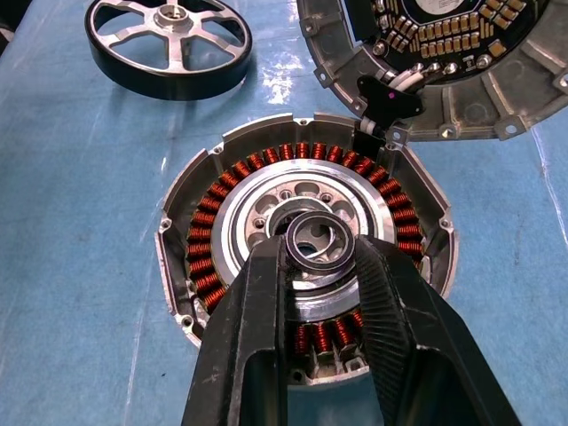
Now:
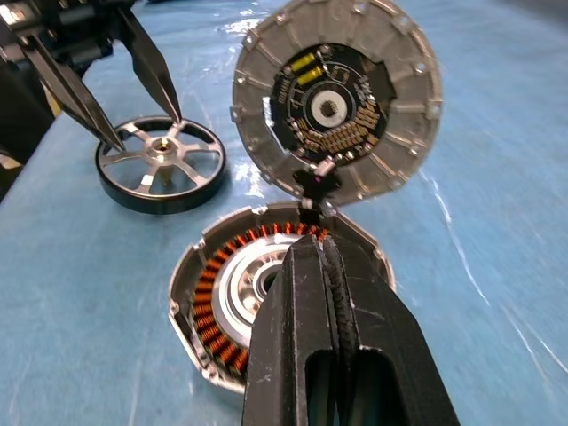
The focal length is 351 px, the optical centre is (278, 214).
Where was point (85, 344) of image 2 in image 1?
[79, 281]
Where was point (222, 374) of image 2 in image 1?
hidden
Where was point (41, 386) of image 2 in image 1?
[29, 325]
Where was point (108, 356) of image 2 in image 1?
[105, 298]
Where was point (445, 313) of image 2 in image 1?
[529, 292]
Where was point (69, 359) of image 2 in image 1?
[61, 297]
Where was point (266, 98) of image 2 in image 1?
out of view
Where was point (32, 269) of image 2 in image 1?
[18, 179]
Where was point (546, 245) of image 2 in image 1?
out of view
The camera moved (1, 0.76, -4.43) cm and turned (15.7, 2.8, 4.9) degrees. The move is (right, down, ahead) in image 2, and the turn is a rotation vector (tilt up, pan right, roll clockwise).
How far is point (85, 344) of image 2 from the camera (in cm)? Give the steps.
Match in image 1: (79, 281)
Lens distortion: small
With the camera's turn undone = (79, 281) rotated by (-15.7, -2.8, -4.9) degrees = (44, 414)
Disparity in y = 414 - 344 = 70 px
Pixels from centre = 414 - 214 = 200 px
Depth = (focal length * move down - pixels from centre * move ahead) / disparity = (351 * 0.76 - 200 * (-4.43)) / 70 = (266.76 - (-886)) / 70 = 1152.76 / 70 = 16.5 cm
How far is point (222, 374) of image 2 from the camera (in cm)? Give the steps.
Match in image 1: hidden, so can't triangulate
Depth by eye: about 13.1 cm
